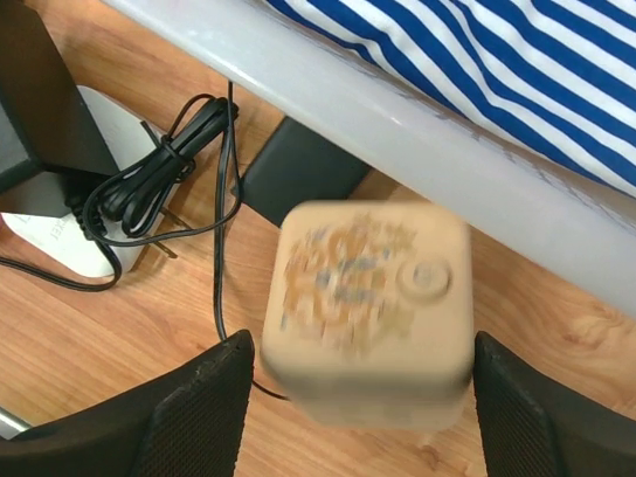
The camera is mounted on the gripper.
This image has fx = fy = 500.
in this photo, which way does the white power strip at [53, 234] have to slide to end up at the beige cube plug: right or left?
right

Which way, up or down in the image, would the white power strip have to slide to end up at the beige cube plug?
down

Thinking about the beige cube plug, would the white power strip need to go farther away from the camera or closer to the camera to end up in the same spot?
closer

